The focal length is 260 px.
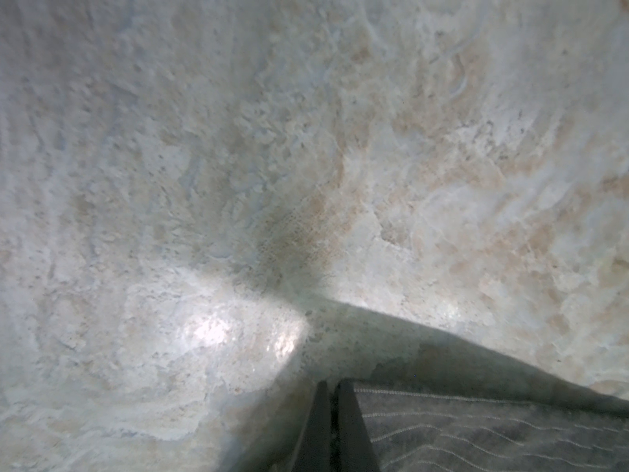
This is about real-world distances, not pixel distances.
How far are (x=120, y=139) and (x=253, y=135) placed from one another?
0.039 m

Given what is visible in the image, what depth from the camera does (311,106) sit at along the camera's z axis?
8.4 centimetres

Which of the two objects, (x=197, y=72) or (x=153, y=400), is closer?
(x=197, y=72)

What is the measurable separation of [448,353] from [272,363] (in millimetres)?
82

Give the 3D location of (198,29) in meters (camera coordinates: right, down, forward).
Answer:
(-0.032, -0.053, 0.076)

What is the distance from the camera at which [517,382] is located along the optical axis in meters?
0.132

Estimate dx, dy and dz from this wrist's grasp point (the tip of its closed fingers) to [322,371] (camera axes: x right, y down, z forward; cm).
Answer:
(-0.1, 0.4, 2.4)

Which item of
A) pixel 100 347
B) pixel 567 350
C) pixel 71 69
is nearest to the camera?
pixel 71 69

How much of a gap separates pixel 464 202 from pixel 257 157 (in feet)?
0.255

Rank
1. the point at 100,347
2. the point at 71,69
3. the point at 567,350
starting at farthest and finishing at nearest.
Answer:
the point at 567,350 → the point at 100,347 → the point at 71,69

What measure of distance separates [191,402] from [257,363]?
3.3cm

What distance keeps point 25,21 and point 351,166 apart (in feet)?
0.303

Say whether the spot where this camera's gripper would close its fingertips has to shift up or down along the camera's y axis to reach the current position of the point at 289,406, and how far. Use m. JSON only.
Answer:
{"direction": "down", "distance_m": 0.020}

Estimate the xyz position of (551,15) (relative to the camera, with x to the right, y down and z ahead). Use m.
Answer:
(0.076, -0.066, 0.082)

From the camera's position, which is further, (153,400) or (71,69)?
(153,400)

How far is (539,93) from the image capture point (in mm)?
88

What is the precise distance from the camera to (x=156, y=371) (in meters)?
0.109

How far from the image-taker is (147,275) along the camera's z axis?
9.6cm

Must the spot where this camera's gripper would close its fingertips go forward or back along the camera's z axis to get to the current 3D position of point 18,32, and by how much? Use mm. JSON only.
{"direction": "back", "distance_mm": 19}

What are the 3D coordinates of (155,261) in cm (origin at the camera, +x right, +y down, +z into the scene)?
(-5.5, 0.8, 9.5)

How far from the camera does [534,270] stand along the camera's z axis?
0.364 ft

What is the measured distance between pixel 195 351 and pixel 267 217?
60 mm

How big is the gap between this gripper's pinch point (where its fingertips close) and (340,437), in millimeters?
27

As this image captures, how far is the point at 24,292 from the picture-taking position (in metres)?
0.095

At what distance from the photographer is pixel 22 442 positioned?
11.4 cm

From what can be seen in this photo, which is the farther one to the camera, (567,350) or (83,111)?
(567,350)

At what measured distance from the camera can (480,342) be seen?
12.1 cm
